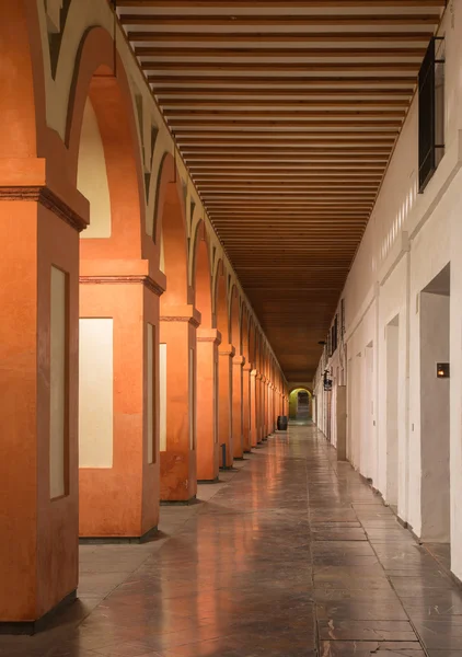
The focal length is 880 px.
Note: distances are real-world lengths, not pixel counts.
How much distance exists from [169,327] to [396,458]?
12.4 ft

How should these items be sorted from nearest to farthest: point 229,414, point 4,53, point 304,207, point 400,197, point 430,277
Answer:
point 4,53 → point 430,277 → point 400,197 → point 304,207 → point 229,414

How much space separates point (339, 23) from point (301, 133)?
3238 millimetres

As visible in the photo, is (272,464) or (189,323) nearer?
(189,323)

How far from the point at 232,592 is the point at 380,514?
5438mm

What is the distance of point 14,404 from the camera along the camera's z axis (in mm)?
5578

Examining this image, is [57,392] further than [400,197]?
No

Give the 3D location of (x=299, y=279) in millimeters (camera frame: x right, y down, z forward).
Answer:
(1785, -1271, 22891)

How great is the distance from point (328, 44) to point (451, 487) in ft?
14.0

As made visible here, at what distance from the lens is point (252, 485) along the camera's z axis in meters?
16.2

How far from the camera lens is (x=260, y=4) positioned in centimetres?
763

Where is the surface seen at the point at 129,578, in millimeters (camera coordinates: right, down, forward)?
(-858, 2121, 7438)

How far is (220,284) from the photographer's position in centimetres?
1844

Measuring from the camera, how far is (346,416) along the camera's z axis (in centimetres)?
2305

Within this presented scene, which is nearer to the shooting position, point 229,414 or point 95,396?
point 95,396

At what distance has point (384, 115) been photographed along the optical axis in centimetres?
1034

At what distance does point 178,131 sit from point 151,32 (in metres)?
2.87

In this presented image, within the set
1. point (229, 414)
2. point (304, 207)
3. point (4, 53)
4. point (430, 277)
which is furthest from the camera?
point (229, 414)

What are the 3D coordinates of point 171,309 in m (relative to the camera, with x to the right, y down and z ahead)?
(-0.86, -0.28, 12.64)

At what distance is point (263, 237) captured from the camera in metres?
17.4

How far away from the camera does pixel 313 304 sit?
28.3 metres

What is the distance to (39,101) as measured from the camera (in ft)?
18.7

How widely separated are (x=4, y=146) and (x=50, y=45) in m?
0.93
